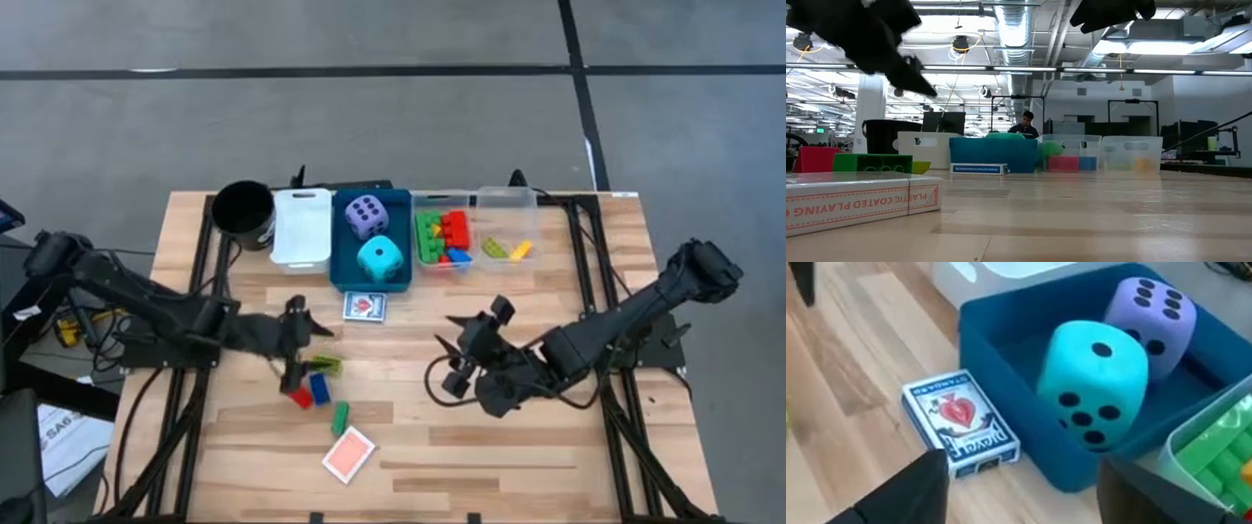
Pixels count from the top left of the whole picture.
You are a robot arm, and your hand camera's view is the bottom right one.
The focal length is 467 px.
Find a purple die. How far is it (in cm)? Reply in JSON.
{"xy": [1155, 318], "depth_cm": 42.3}
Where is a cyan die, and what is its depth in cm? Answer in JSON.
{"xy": [1095, 382], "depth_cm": 34.9}
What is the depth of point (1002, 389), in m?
0.379
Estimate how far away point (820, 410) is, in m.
0.386
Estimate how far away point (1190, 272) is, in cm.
256.1
